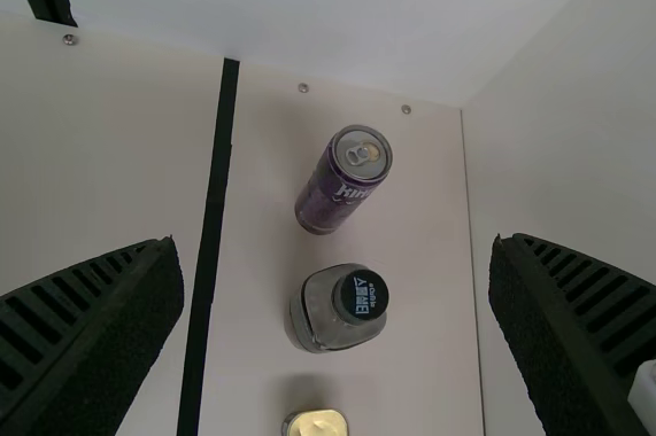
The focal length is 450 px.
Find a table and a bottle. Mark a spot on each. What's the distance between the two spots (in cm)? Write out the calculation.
Table: at (408, 410), depth ≈ 47.9 cm
Bottle: at (318, 321), depth ≈ 35.1 cm
Gap across the image ≈ 14.8 cm
Depth gap = 47.9 − 35.1 = 12.8 cm
Distance = √(gap across the image² + depth gap²) = √(14.8² + 12.8²) = 19.6 cm
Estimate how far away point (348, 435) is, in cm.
44.9
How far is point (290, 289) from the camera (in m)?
0.477
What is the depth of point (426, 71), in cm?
56.7
